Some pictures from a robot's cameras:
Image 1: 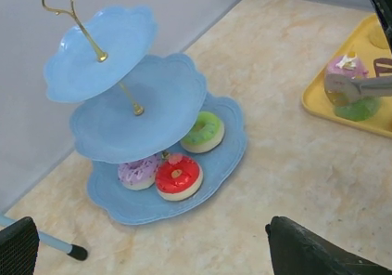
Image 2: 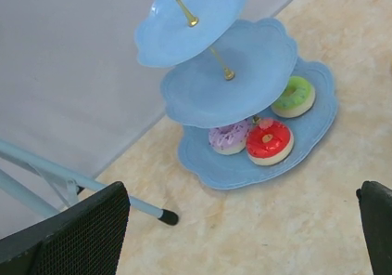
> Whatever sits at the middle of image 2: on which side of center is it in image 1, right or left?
left
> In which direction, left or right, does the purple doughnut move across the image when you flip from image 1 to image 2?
right
